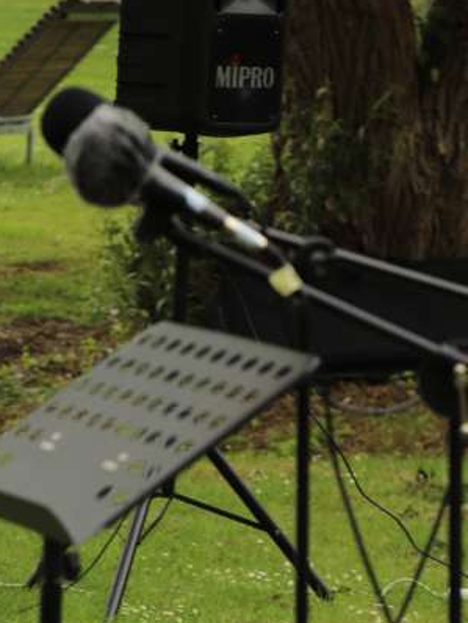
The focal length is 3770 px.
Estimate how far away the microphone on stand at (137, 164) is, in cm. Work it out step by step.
Edge pixels: (46, 104), (261, 253)
True size ≈ 33.2 cm
Size in the image = sqrt((261 - 46)^2 + (253 - 104)^2) = 262 px
Depth = focal length * true size / size in the image = 3770 * 33.2 / 262 = 477.7 cm
